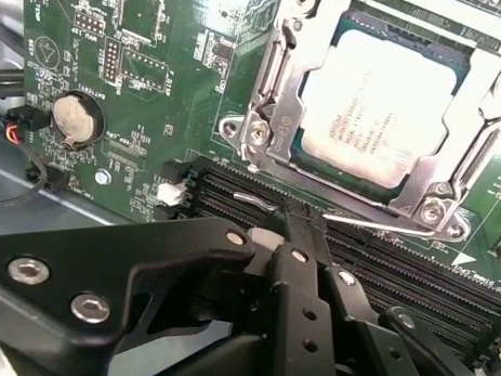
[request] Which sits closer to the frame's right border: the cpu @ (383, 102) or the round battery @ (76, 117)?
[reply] the cpu
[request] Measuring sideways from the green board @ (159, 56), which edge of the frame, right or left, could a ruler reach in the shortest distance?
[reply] left
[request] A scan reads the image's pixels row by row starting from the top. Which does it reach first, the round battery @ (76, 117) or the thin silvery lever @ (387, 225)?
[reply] the round battery
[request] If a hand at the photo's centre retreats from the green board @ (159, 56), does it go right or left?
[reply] right
